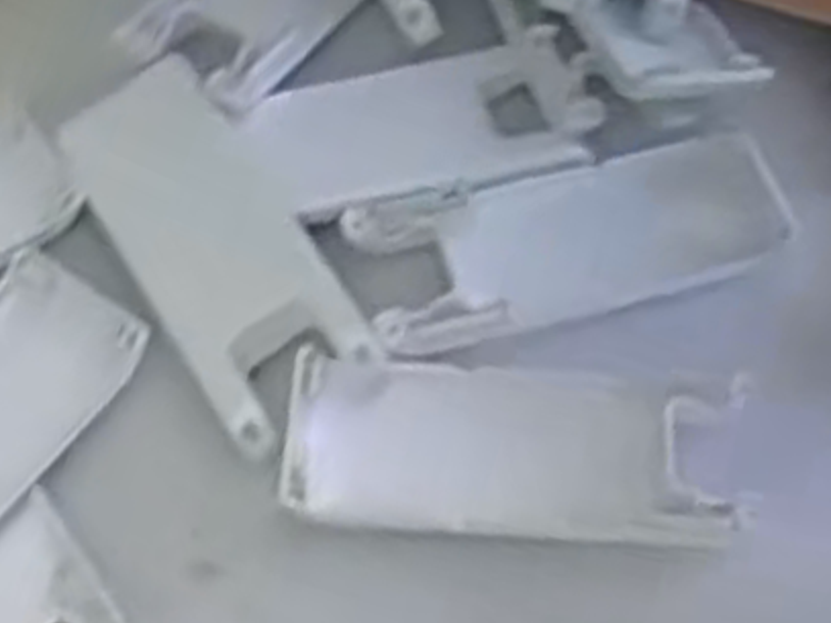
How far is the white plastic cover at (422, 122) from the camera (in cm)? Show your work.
Edges: (260, 163), (585, 78)
True span ≈ 8.3 cm
Span in the image = √((585 − 260)² + (163 − 78)²) = 336 px
Focal length ≈ 1570 px
Depth = focal length × true span ÷ span in the image = 1570 × 8.3 ÷ 336 = 38.8 cm
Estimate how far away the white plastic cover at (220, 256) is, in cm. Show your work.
Edges: (63, 124), (274, 447)
True span ≈ 9.0 cm
Span in the image = √((274 − 63)² + (447 − 124)²) = 386 px
Depth = focal length × true span ÷ span in the image = 1570 × 9.0 ÷ 386 = 36.6 cm
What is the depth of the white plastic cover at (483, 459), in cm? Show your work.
Edges: (278, 468), (739, 507)
True span ≈ 10.2 cm
Span in the image = √((739 − 278)² + (507 − 468)²) = 463 px
Depth = focal length × true span ÷ span in the image = 1570 × 10.2 ÷ 463 = 34.6 cm
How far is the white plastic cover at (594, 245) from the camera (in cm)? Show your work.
Edges: (373, 317), (792, 230)
True span ≈ 10.4 cm
Span in the image = √((792 − 373)² + (317 − 230)²) = 428 px
Depth = focal length × true span ÷ span in the image = 1570 × 10.4 ÷ 428 = 38.1 cm
